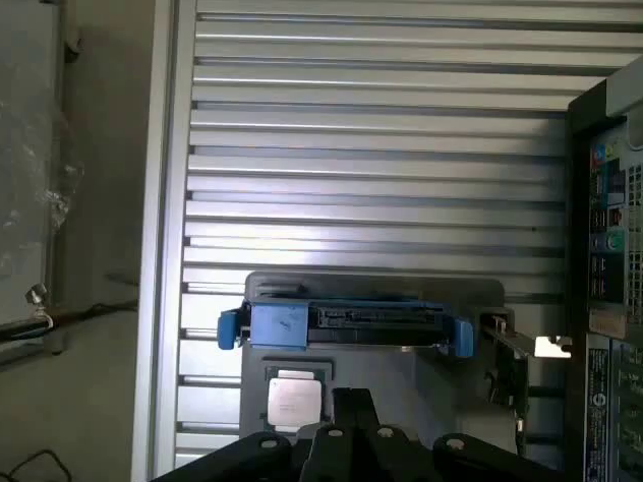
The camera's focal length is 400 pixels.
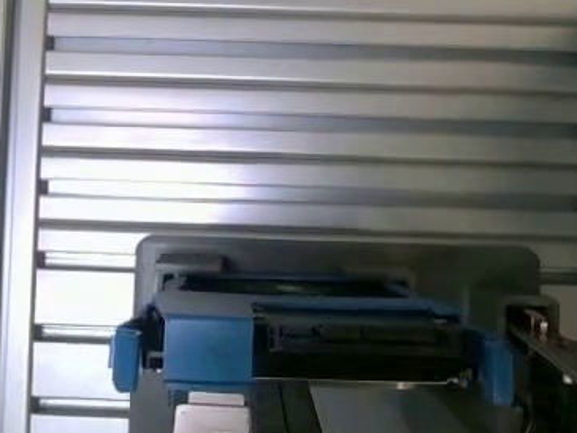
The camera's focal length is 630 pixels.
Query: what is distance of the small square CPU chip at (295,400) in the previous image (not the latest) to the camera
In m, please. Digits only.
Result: 0.312
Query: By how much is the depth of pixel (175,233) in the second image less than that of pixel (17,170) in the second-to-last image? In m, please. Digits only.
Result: 0.707
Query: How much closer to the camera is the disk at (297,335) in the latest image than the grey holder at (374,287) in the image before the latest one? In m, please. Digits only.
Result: 0.143
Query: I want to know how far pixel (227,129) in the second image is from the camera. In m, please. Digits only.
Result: 0.337
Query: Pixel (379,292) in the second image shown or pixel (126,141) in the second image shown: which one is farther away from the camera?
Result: pixel (126,141) in the second image shown
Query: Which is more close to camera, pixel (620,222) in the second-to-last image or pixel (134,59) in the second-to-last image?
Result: pixel (620,222) in the second-to-last image
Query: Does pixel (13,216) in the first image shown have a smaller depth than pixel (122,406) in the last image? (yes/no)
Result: no
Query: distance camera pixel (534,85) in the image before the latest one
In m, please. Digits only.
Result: 0.345
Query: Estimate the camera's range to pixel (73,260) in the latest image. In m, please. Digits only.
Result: 0.337
